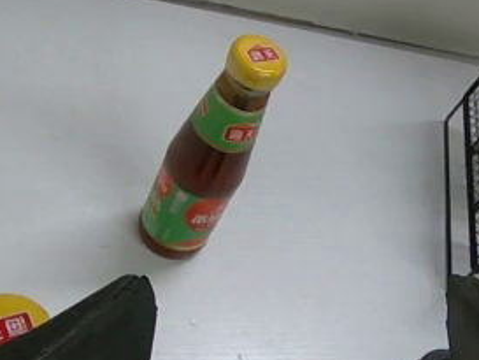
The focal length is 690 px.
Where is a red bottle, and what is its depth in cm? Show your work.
Pixel: (202, 172)
Edges: (181, 130), (247, 163)
Size in pixels = √((247 - 181)² + (163 - 130)²) = 74 px
True size ≈ 4.5 cm
Depth = focal length × true size / size in pixels = 690 × 4.5 / 74 = 42.0 cm
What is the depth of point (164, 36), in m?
0.625
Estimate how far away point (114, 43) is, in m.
0.592
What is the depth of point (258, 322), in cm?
50.4
